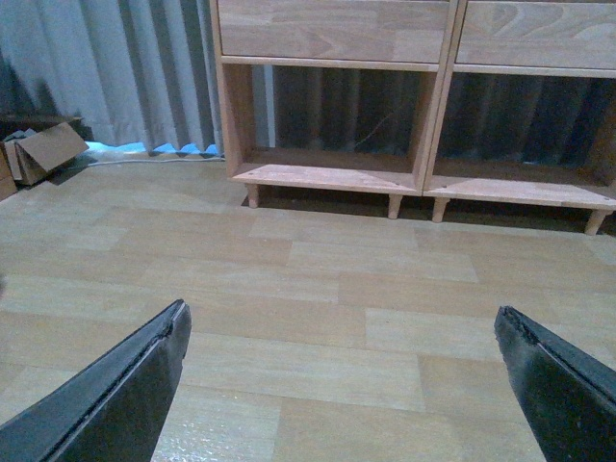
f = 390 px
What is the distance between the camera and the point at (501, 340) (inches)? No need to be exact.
Roughly 4 in.
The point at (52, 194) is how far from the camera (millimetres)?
Roughly 1332 mm.
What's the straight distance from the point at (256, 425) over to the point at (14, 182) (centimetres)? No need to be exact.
Roughly 129 cm.
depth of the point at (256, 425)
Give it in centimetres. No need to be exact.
Roughly 64 cm.
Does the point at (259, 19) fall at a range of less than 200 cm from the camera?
Yes.
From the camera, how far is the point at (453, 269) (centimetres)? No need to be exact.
Roughly 101 cm.
